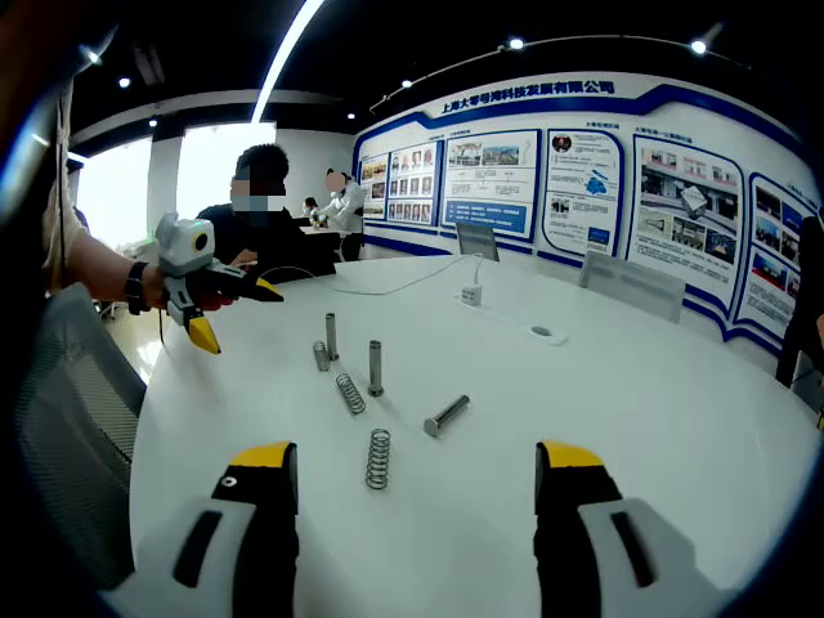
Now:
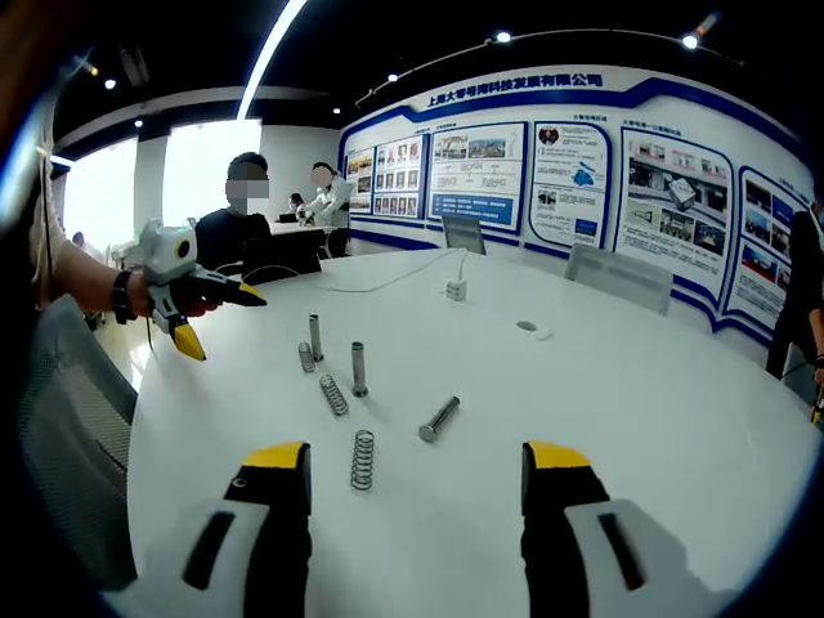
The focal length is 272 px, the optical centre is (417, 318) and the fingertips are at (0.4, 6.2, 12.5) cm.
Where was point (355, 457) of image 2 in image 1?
[371, 456]
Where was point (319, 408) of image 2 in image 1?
[335, 407]
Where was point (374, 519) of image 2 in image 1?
[384, 517]
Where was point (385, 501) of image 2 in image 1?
[397, 499]
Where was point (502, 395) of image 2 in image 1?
[513, 396]
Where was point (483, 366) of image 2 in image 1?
[496, 368]
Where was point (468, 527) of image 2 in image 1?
[479, 525]
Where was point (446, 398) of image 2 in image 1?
[456, 397]
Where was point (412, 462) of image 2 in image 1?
[423, 460]
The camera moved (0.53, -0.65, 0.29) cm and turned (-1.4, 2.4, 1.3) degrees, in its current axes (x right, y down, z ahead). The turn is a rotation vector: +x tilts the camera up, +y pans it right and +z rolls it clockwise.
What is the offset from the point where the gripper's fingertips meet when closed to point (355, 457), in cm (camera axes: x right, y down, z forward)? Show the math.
In image 1: (371, 456)
Lens distortion: too large to triangulate
Estimated depth ≈ 18.8 cm
Right of the camera ≈ -4.8 cm
Down from the camera ≈ 10.9 cm
From the fingertips = (right, down, depth) - fingertips = (-4.8, 10.9, 18.8) - (0.4, 6.2, 12.5) = (-5.2, 4.7, 6.3) cm
Between the fingers? no
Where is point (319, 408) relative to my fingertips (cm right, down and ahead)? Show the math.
In image 1: (335, 407)
Lens distortion: small
With the camera's turn undone = (335, 407) rotated by (1.4, -2.4, -1.3) degrees = (325, 403)
Parallax in x = 325 - 319 = 6 px, too small to triangulate
Estimated depth ≈ 24.1 cm
Right of the camera ≈ -9.4 cm
Down from the camera ≈ 8.8 cm
From the fingertips = (right, down, depth) - fingertips = (-9.4, 8.8, 24.1) - (0.4, 6.2, 12.5) = (-9.8, 2.6, 11.6) cm
Between the fingers? no
